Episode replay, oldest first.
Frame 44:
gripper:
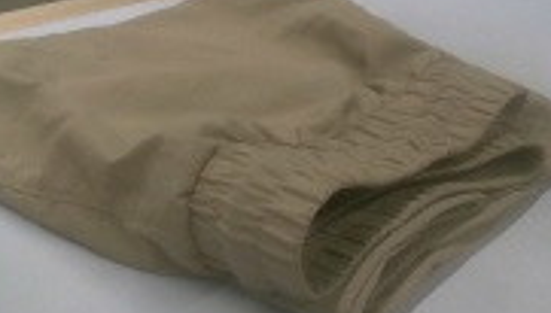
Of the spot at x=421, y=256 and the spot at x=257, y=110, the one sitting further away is the spot at x=257, y=110.
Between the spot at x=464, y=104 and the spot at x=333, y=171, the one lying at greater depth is the spot at x=464, y=104.
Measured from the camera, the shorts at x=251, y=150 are 23.0 centimeters away.
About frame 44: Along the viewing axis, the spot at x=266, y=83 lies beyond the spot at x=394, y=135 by 4.8 centimeters.
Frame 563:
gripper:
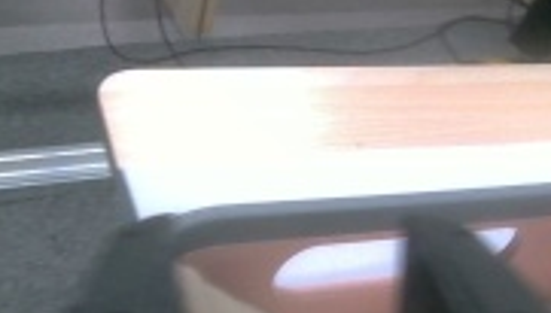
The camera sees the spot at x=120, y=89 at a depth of 36.7 centimeters.
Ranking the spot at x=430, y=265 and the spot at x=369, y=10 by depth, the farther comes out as the spot at x=369, y=10.
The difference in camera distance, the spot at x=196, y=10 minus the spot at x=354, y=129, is 114.6 centimeters.
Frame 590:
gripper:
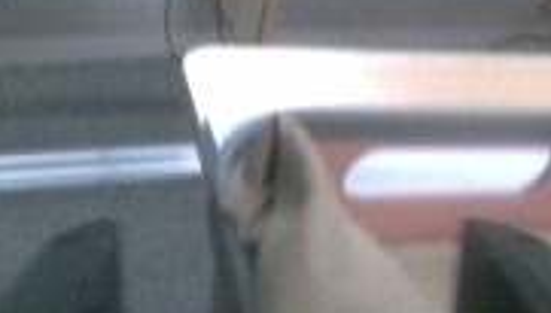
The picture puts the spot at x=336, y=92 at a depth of 42.5 centimeters.
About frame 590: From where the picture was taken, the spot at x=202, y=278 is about 108.6 centimeters away.
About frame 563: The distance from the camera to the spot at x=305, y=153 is 36.5 centimeters.
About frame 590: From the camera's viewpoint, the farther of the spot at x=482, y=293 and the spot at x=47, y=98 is the spot at x=47, y=98.
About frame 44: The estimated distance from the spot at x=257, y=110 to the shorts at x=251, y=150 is 8.2 centimeters.
